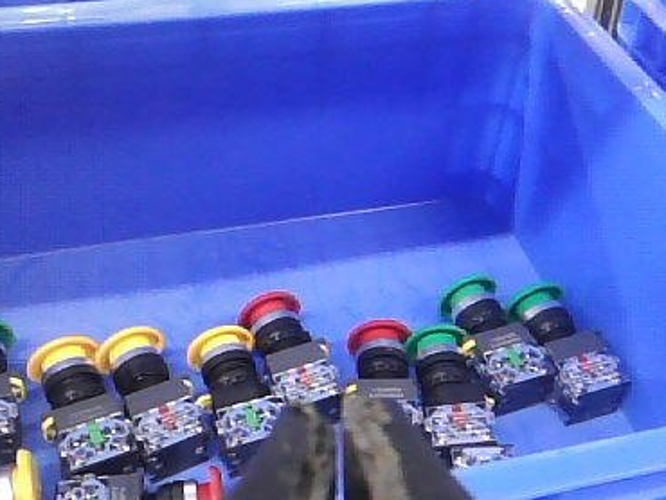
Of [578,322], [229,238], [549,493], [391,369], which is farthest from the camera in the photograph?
[229,238]

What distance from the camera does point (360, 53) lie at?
20.51 inches

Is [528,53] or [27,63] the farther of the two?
[528,53]

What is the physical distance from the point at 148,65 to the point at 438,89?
180mm

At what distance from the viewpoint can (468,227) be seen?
60.5 cm

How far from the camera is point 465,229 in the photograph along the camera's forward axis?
0.604 m

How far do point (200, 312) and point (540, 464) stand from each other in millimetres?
290

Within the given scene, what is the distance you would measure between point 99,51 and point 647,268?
307 millimetres

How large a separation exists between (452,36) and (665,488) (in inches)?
12.30

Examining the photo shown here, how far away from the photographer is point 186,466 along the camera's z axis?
0.450 meters

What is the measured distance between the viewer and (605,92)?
0.473m

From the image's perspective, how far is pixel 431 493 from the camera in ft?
0.285

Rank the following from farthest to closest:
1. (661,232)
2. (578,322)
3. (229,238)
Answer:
(229,238), (578,322), (661,232)

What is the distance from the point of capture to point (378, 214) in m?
0.608

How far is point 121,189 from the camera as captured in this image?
53.9cm

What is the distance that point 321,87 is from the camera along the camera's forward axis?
20.84 inches

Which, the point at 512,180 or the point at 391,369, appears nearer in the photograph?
the point at 391,369

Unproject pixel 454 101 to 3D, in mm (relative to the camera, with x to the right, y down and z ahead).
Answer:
(77, -95, 566)

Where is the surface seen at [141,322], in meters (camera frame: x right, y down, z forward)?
(-0.113, 0.043, 0.523)

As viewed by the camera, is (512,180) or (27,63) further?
(512,180)

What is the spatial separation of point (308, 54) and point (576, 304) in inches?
8.52

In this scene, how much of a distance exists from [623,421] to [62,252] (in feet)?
1.148

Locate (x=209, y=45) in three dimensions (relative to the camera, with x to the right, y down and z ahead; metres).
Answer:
(-0.068, -0.112, 0.490)
